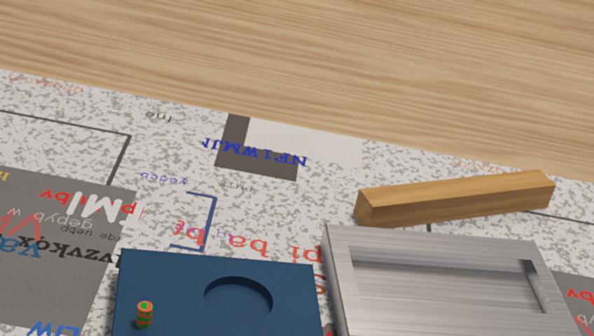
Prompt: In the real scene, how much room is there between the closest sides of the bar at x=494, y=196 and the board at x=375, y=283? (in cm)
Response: 0.9 centimetres

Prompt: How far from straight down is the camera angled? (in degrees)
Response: 58°

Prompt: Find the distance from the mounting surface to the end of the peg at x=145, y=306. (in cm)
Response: 0.6 centimetres

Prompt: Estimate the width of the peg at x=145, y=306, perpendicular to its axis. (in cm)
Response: 0.4 centimetres

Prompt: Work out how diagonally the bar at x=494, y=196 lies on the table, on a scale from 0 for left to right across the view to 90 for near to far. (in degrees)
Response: 24°

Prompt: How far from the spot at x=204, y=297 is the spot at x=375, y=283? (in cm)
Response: 6.0 centimetres

